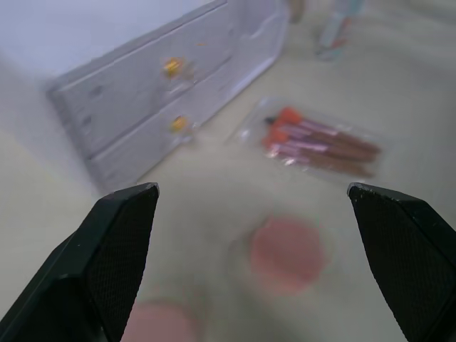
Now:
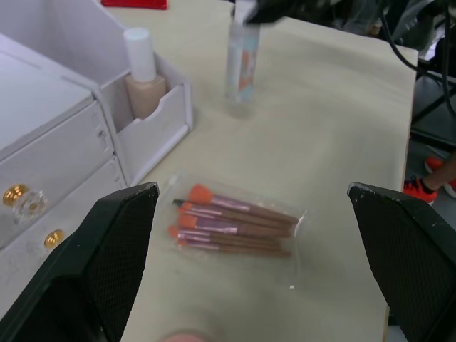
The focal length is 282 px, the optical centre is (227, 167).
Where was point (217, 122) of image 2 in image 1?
[299, 60]
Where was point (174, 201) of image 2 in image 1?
[266, 120]
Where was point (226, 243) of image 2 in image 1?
[316, 158]
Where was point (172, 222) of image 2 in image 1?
[265, 136]
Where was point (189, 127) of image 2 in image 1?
[275, 58]
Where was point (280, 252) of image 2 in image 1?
[363, 173]
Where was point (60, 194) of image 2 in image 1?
[192, 81]
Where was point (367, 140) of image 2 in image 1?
[443, 96]
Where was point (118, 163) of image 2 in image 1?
[229, 70]
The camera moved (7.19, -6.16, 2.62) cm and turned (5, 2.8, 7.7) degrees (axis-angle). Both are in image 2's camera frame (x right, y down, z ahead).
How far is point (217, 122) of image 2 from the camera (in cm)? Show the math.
Match in image 1: (299, 60)
Lens distortion: small
Corrected for the turn = (299, 60) rotated by (-5, -2.8, -7.7) degrees = (270, 81)
Disparity in x = 270 - 217 = 53 px
Pixels from centre = 270 - 227 = 43 px
Depth = (focal length × move right - pixels from centre × move ahead) / disparity = (282 × 7.19 - 43 × 2.62) / 53 = (2027.58 - 112.66) / 53 = 1914.92 / 53 = 36.1 cm
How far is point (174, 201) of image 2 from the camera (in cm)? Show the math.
Match in image 1: (266, 120)
Lens distortion: small
Corrected for the turn = (266, 120) rotated by (-5, -2.8, -7.7) degrees = (247, 141)
Disparity in x = 247 - 174 = 73 px
Pixels from centre = 247 - 227 = 20 px
Depth = (focal length × move right - pixels from centre × move ahead) / disparity = (282 × 7.19 - 20 × 2.62) / 73 = (2027.58 - 52.4) / 73 = 1975.18 / 73 = 27.1 cm
